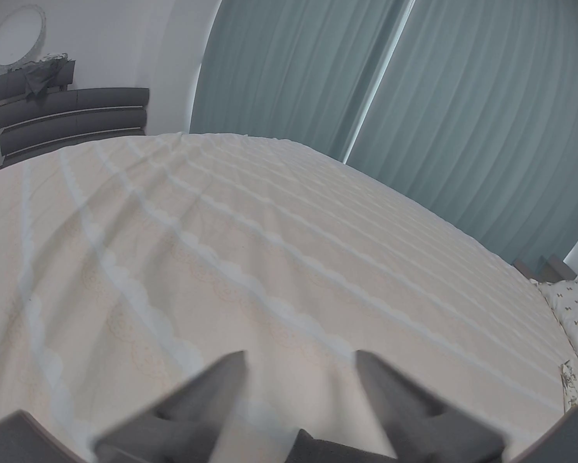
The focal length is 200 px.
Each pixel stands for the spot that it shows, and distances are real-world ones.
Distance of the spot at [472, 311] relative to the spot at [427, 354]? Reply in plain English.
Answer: Roughly 18.6 centimetres.
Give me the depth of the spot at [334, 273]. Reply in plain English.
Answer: The depth is 21.5 centimetres.
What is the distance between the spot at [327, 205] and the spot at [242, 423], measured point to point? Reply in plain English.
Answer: My estimate is 35.6 centimetres.
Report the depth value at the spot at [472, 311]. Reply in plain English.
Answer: Maybe 23.6 centimetres.
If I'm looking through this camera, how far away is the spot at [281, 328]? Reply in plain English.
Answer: Around 13.9 centimetres.
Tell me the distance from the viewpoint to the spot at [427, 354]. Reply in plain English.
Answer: 14.9 centimetres, roughly.
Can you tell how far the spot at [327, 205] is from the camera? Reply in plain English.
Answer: I'd estimate 38.5 centimetres.
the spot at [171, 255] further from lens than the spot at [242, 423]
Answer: Yes
